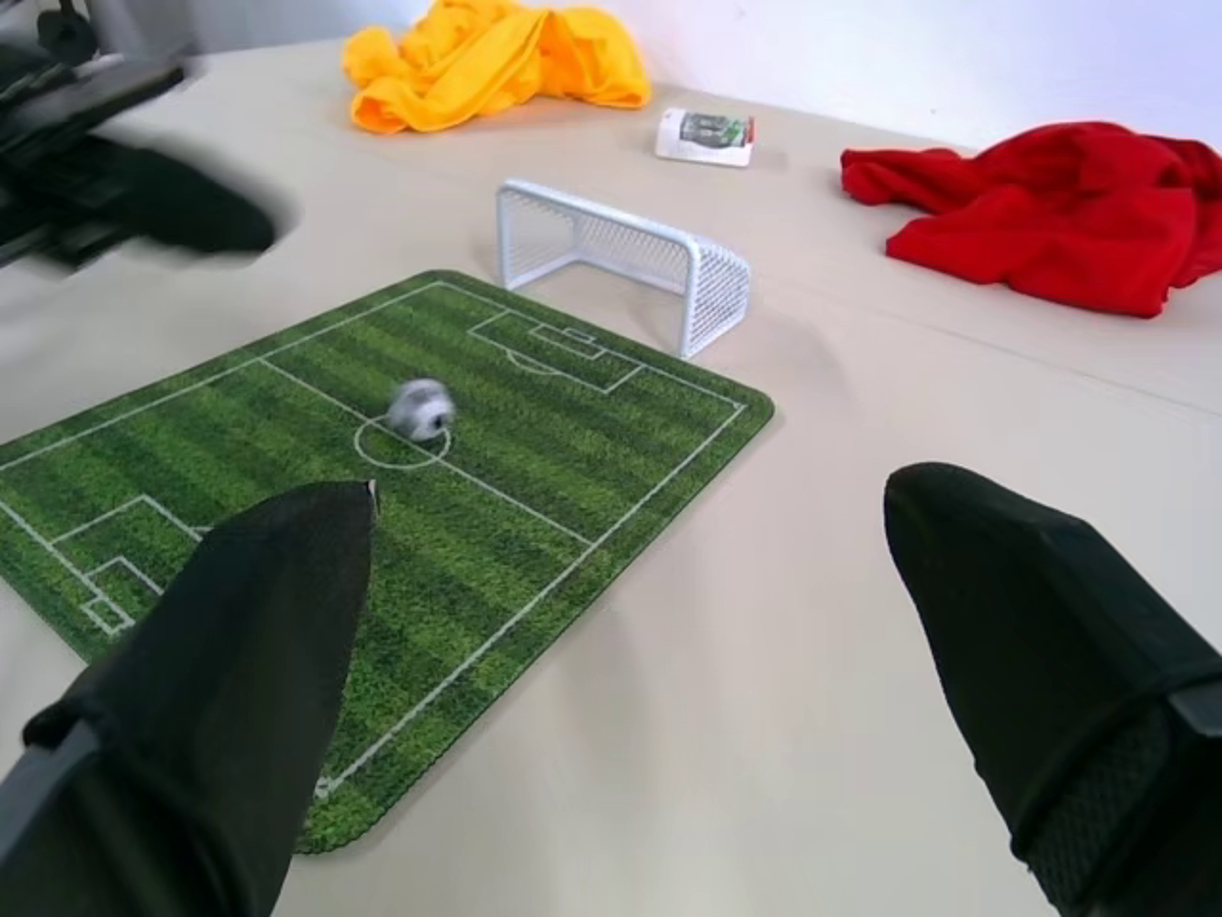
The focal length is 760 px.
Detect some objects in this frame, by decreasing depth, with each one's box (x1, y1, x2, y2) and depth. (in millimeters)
1. yellow cloth: [344, 0, 651, 134], 633 mm
2. small white box: [655, 109, 756, 168], 594 mm
3. red cloth: [842, 122, 1222, 317], 410 mm
4. green soccer field mat: [0, 271, 773, 852], 284 mm
5. small soccer ball: [388, 378, 454, 443], 277 mm

